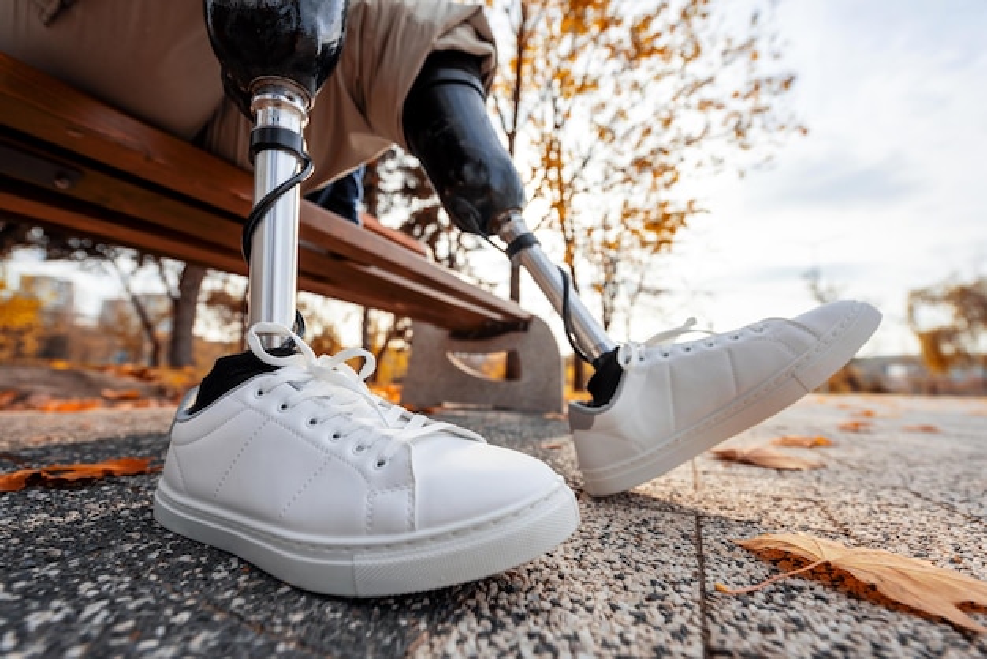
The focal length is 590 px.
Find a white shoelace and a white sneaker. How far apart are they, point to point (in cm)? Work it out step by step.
White shoelace: pixel (346, 393), depth ≈ 40.5 cm
White sneaker: pixel (350, 481), depth ≈ 34.1 cm
Offset across the image ≈ 4.8 cm
Depth offset = 40.5 - 34.1 = 6.4 cm
Total distance = √(offset across the image² + depth offset²) = √(4.8² + 6.4²) = 8.0 cm
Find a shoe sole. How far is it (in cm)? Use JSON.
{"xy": [382, 558], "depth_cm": 31.9}
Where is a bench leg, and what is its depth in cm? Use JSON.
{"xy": [473, 385], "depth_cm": 155.6}
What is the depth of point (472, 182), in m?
0.613
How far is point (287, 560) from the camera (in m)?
0.334
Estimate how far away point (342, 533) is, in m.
0.327
